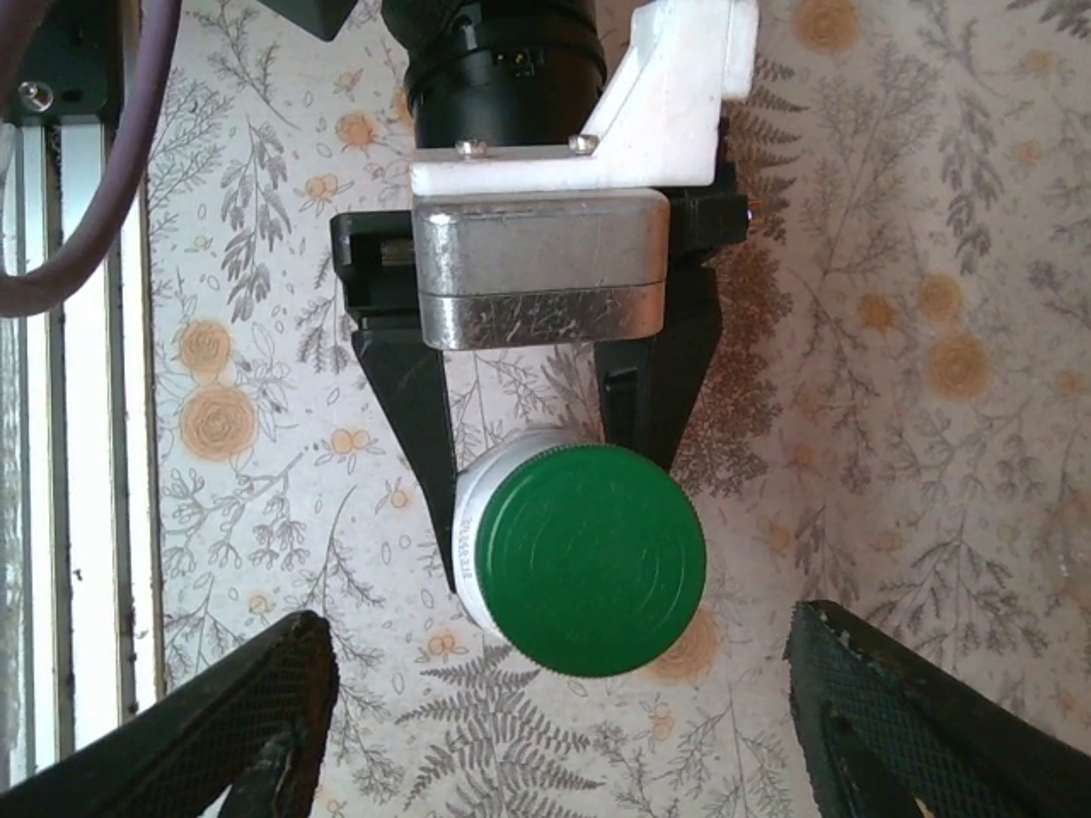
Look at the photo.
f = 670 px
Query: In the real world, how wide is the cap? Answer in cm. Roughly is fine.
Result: 4 cm.
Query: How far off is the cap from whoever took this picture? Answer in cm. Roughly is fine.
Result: 11 cm.
